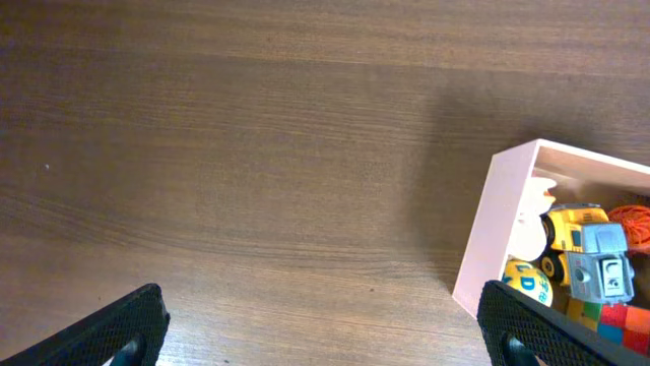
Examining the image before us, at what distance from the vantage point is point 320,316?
41.9 cm

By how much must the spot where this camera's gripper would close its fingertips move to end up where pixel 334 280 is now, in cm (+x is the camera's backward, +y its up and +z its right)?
(-32.5, -8.9, 1.1)

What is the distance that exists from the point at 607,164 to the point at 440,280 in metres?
0.21

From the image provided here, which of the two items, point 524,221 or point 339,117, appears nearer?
point 524,221

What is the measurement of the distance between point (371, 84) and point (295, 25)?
134 mm

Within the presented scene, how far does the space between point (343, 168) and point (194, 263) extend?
235 mm

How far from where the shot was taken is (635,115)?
1.327 feet

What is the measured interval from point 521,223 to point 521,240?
19 mm

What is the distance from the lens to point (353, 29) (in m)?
0.44

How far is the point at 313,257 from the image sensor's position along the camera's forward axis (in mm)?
425

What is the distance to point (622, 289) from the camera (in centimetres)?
32.8

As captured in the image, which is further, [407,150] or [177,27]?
[177,27]

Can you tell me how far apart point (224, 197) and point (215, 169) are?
0.04 metres

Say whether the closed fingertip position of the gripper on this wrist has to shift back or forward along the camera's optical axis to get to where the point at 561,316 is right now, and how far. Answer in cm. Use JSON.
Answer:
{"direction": "back", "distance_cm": 2.4}

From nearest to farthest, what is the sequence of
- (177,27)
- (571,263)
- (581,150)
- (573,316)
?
(581,150)
(571,263)
(573,316)
(177,27)

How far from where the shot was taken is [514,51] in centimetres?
42.2

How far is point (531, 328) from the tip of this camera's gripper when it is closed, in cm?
5.2

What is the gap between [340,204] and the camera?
42.7 centimetres

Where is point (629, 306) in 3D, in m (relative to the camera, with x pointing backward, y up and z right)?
(-0.341, -0.128, 0.315)

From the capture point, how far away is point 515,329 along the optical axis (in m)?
0.08

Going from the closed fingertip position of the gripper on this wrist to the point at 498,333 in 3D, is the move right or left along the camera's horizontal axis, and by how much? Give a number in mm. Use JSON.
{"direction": "right", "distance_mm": 46}

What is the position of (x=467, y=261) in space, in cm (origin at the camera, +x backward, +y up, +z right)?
(-39.3, -9.3, 16.8)

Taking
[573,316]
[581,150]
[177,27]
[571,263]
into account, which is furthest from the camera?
[177,27]

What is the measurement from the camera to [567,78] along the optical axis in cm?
41.4

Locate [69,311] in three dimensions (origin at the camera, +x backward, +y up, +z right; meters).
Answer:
(-0.446, -0.174, -0.352)

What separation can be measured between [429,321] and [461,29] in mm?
377

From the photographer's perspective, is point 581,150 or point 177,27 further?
point 177,27
